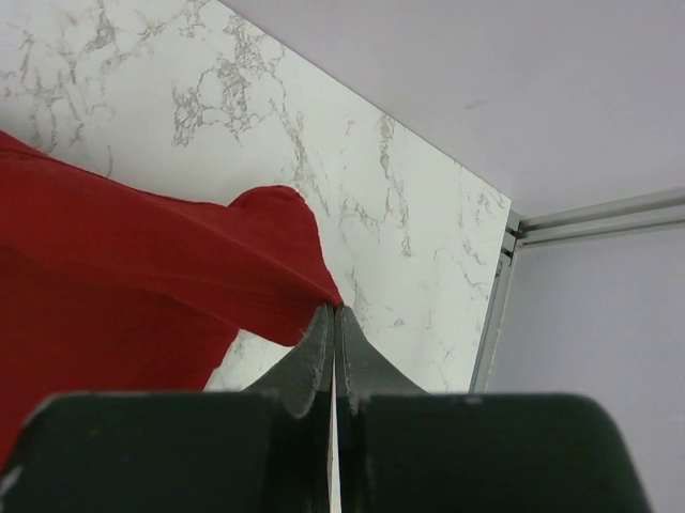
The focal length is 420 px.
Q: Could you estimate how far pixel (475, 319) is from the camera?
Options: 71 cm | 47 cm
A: 47 cm
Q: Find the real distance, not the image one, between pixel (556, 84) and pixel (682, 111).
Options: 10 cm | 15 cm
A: 10 cm
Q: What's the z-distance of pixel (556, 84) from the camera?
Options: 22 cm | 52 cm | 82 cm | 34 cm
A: 34 cm
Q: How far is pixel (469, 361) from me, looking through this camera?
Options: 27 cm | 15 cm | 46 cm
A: 46 cm
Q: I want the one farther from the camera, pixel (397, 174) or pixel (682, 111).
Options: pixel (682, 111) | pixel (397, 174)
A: pixel (397, 174)
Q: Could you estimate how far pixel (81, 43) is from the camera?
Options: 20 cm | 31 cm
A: 31 cm
